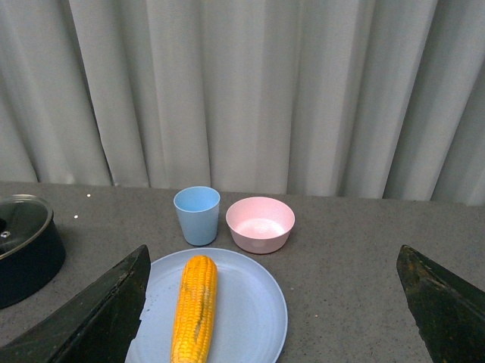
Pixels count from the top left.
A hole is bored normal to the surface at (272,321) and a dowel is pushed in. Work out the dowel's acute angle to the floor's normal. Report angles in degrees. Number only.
30
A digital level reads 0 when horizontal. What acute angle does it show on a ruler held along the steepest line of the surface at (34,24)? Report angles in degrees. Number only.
89
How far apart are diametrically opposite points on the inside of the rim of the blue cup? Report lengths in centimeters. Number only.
6.9
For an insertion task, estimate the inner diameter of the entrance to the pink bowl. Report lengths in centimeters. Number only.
10.9
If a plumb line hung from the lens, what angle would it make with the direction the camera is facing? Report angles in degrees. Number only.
60
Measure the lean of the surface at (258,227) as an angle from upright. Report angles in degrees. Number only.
81
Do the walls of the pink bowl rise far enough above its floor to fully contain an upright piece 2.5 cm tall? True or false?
True
